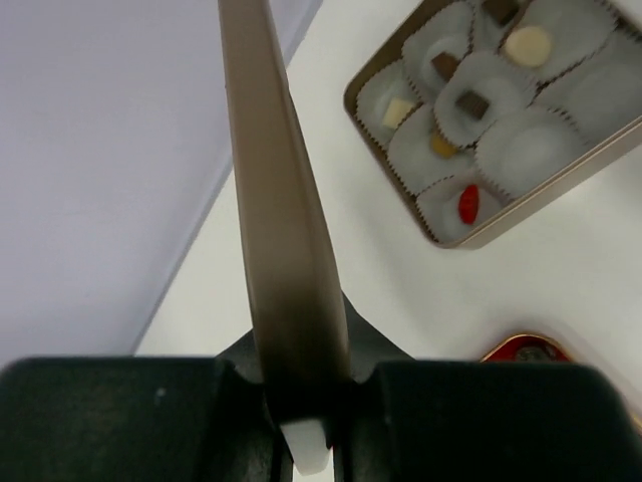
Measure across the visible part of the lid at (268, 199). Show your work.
Physical size ≈ 1.4 cm
Endpoints: (238, 204), (317, 193)
Size in the image = √((317 − 238)² + (204 − 193)²) = 80 px
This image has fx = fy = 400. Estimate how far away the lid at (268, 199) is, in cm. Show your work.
Distance = focal length × physical size / size in the image = 400 × 1.4 / 80 = 7.0 cm
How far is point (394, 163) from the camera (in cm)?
36.5
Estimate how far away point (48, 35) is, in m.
0.36
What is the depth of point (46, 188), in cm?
46.0
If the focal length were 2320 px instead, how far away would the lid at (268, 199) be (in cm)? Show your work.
Distance = focal length × physical size / size in the image = 2320 × 1.4 / 80 = 40.6 cm
